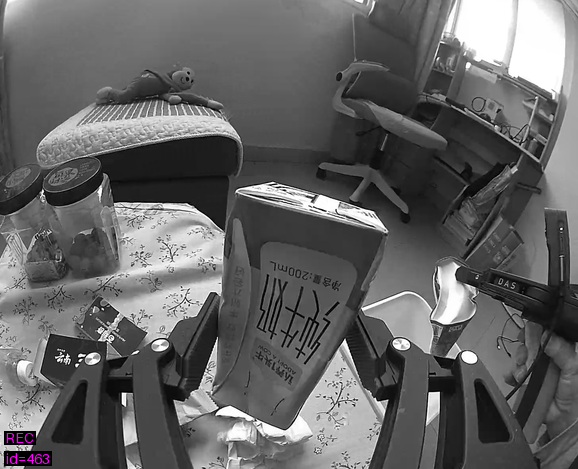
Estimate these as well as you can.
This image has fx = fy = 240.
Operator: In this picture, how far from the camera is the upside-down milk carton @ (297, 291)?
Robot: 3.1 inches, roughly.
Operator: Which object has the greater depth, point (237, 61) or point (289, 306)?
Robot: Point (237, 61) sits farther back.
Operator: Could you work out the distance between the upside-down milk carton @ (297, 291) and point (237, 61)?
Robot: roughly 47.3 inches
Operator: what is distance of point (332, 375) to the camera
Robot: The camera is 10.9 inches from point (332, 375).
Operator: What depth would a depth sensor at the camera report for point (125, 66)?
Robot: Its depth is about 27.1 inches.
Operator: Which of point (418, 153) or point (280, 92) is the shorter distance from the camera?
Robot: Point (280, 92), by the look of it.
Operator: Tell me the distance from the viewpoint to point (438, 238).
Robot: Maybe 47.3 inches.
